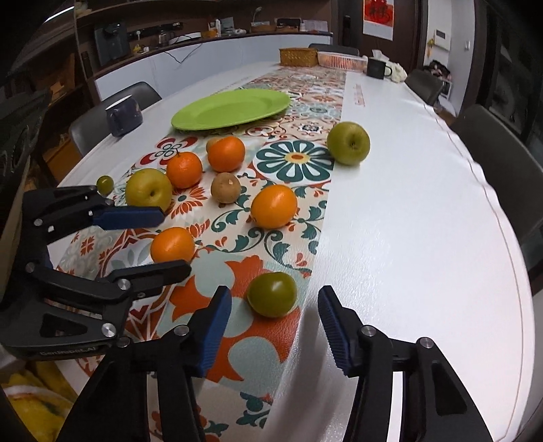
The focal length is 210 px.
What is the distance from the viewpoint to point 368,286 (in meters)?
0.14

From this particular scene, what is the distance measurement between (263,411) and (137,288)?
10.0 centimetres

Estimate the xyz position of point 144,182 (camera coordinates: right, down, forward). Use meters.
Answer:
(-0.114, -0.045, 0.153)

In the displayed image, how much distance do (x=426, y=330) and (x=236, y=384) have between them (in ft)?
0.44

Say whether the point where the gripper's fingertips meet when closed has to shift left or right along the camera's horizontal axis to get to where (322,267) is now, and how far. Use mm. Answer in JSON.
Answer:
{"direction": "right", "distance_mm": 33}

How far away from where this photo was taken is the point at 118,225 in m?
0.12

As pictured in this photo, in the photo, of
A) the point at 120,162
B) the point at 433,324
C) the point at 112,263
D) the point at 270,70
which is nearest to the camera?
the point at 433,324

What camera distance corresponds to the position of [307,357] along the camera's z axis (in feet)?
0.36

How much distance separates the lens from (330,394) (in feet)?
0.31

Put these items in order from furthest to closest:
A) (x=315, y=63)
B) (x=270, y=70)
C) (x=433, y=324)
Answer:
(x=315, y=63), (x=270, y=70), (x=433, y=324)

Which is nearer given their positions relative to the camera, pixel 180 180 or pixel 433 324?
pixel 433 324

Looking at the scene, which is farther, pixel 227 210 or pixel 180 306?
pixel 227 210

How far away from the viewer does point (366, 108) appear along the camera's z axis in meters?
0.35

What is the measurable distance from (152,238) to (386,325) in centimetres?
20.4

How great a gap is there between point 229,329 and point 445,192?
0.906 feet

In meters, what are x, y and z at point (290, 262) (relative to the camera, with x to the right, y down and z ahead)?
(0.011, 0.021, 0.151)

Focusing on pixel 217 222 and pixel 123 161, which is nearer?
pixel 217 222

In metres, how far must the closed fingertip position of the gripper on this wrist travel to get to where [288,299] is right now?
0.02

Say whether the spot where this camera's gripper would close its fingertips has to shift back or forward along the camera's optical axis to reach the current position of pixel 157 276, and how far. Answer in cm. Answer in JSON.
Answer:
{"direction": "back", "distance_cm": 2.1}

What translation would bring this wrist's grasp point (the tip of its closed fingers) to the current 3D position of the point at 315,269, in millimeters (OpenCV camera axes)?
(28, -11, 17)

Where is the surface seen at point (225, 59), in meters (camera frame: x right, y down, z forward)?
(-0.435, -1.544, 1.337)

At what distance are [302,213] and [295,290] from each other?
3.16 inches

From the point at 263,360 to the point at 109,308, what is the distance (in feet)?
0.30

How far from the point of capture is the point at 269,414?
88 mm

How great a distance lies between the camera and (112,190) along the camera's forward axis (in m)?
0.22

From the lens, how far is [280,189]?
15.6 cm

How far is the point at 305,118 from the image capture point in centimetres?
30.6
